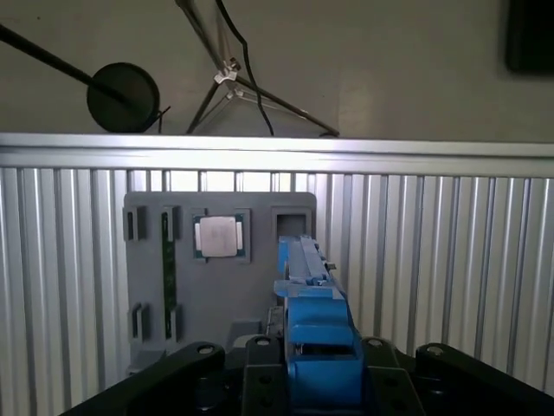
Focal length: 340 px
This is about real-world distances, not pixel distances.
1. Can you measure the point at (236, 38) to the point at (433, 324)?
1.043 metres
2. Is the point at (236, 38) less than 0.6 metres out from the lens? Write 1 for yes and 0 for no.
0
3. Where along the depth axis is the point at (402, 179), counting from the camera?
0.376 metres
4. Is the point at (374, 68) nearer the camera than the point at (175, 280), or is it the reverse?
the point at (175, 280)
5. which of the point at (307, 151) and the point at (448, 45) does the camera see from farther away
the point at (448, 45)
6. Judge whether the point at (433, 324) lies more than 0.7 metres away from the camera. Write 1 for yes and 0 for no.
0
